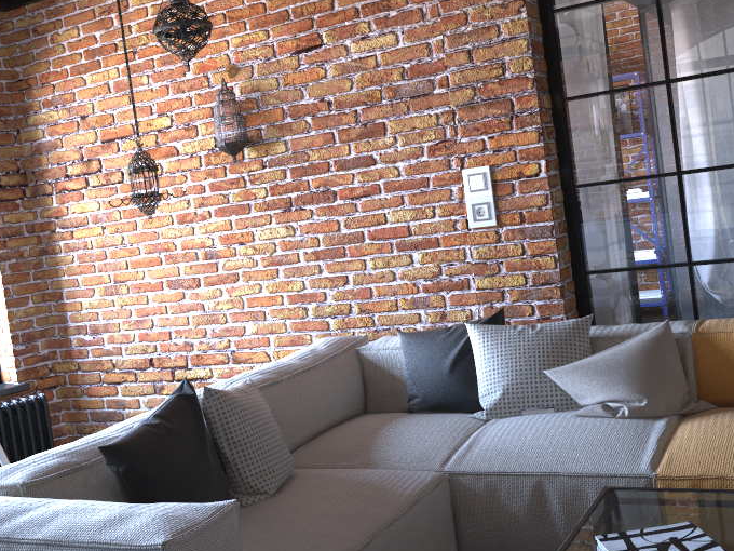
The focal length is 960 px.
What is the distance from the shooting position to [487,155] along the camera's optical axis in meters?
4.09

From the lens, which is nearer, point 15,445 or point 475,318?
point 475,318

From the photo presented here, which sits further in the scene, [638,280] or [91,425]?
[91,425]

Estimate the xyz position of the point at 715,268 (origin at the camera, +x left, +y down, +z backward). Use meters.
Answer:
(-1.41, -0.03, -3.94)

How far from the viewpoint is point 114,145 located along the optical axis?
16.4 ft

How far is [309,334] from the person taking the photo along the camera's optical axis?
4608 mm

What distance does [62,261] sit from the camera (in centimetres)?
527

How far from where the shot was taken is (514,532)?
299cm

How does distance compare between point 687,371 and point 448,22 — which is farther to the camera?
point 448,22

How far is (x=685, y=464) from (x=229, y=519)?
145 cm

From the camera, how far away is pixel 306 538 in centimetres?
257

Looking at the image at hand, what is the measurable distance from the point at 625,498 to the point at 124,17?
358 cm

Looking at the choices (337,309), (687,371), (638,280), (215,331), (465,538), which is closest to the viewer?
(465,538)

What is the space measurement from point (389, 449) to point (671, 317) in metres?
1.45

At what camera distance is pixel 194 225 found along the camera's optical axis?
483 centimetres

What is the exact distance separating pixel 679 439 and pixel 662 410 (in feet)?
0.79

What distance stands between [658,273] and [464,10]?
1.37 meters

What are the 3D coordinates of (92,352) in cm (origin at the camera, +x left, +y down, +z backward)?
(152, 43, -526)

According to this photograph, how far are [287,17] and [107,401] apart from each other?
2322 millimetres

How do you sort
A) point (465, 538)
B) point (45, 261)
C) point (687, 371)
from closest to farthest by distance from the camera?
point (465, 538), point (687, 371), point (45, 261)

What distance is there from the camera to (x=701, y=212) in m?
3.93

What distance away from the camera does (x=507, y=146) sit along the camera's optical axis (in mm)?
4046

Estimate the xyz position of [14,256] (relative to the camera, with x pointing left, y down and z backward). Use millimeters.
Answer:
(1956, -105, -5240)
